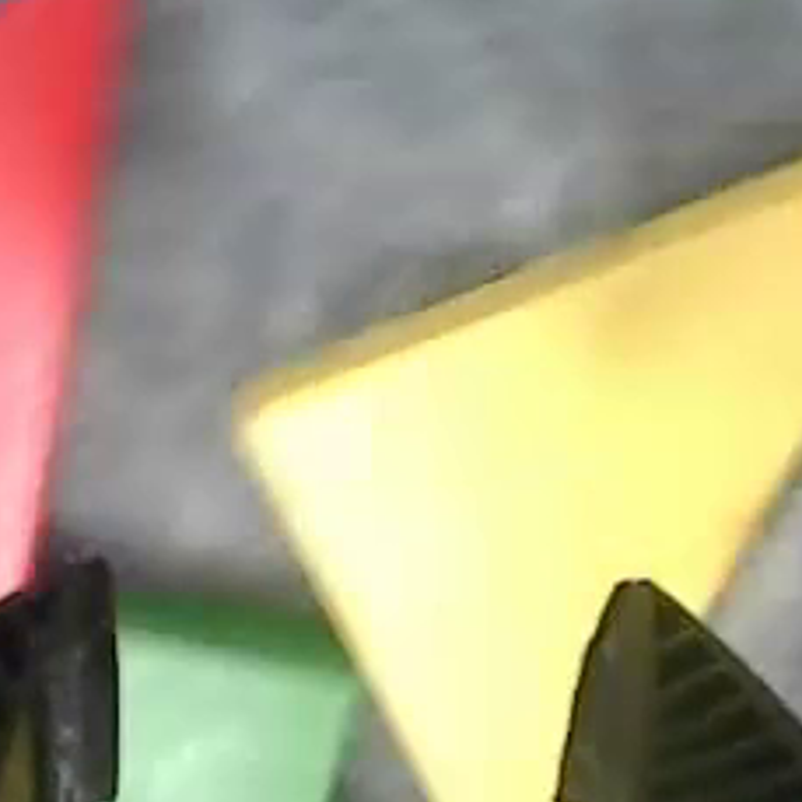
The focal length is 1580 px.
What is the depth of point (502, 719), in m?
0.162
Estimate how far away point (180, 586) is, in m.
0.162
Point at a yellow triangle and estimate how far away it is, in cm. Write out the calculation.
Location: (590, 422)
Opposite edges: (401, 319), (747, 531)
Size in the image = √((747 - 401)² + (531 - 319)²) = 406 px
Physical size ≈ 4.0 cm
Distance from the camera = focal length × physical size / size in the image = 1580 × 4.0 / 406 = 15.6 cm
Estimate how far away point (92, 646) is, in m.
0.115
